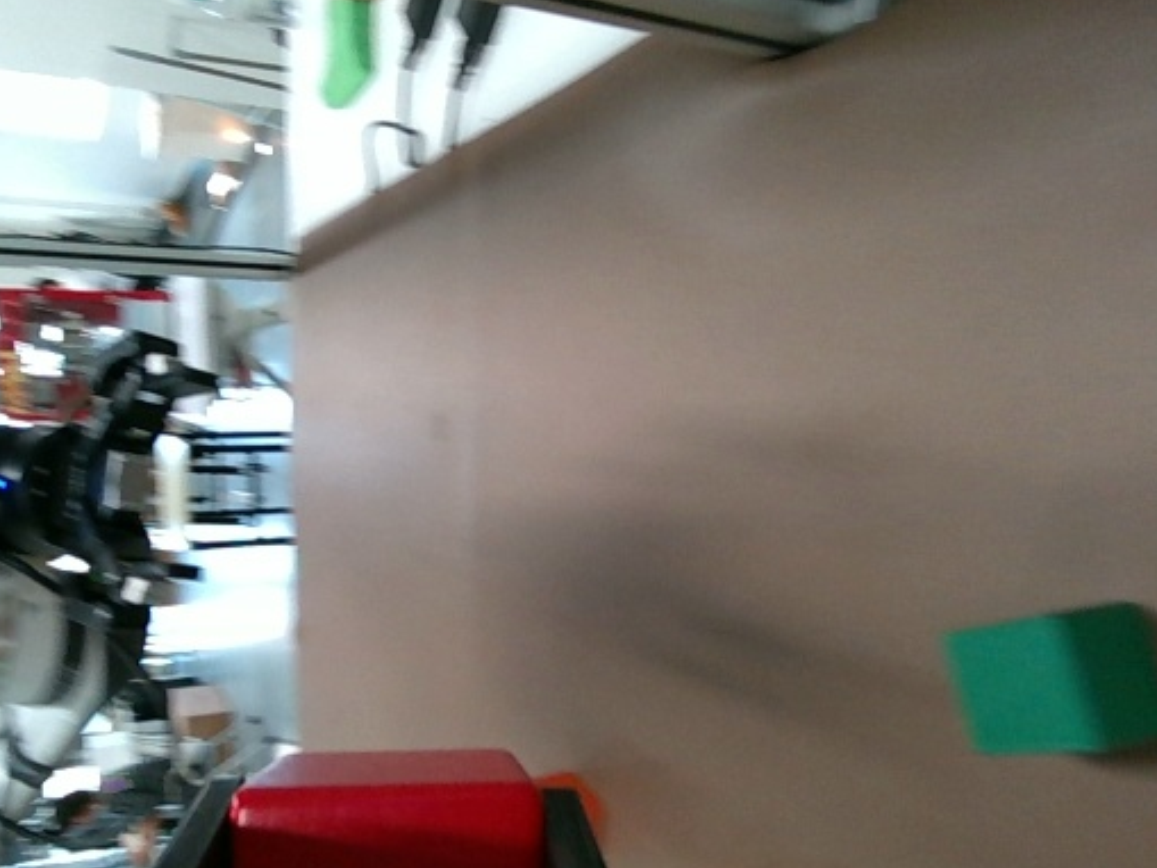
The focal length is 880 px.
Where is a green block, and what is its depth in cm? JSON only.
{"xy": [1071, 680], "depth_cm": 31.4}
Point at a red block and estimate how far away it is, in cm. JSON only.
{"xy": [389, 866], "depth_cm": 14.0}
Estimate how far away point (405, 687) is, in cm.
110.5
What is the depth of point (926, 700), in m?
0.422
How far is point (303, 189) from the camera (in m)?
1.469
